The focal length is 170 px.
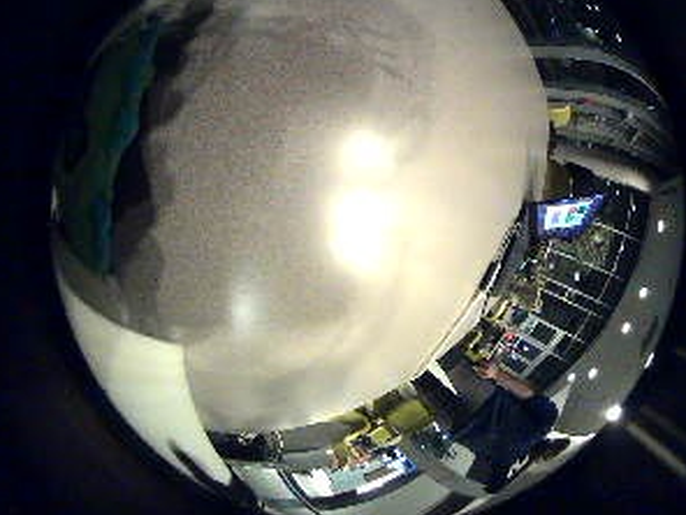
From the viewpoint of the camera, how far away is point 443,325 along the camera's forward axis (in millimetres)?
274

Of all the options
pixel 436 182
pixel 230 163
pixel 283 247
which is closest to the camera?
pixel 230 163

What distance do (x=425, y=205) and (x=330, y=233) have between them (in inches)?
3.23

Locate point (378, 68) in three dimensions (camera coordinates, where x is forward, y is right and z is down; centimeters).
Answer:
(6.2, 1.8, -11.0)

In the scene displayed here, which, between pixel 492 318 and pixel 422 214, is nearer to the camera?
pixel 422 214

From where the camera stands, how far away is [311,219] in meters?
0.095

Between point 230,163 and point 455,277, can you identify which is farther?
point 455,277

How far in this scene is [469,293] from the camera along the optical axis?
27.4cm

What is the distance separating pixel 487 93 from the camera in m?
0.097

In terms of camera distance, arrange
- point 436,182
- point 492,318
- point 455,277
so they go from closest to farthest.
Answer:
point 436,182 → point 455,277 → point 492,318

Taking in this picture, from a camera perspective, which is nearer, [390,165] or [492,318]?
[390,165]

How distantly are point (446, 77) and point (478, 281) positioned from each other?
33.4 centimetres

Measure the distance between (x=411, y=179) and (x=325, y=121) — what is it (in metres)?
0.072

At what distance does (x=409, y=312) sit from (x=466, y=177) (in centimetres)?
15.9

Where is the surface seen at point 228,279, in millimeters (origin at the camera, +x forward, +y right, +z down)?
(91, -65, 15)

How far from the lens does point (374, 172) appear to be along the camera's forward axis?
9.6cm

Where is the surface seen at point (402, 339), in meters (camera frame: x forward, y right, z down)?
(0.214, 0.072, 0.110)

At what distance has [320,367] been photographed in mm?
166

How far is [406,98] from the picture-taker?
7.8 cm

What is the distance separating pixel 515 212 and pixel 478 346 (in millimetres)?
3280

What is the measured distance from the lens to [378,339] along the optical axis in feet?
0.610

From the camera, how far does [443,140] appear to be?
0.105 m

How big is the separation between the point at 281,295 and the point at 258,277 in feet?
0.065
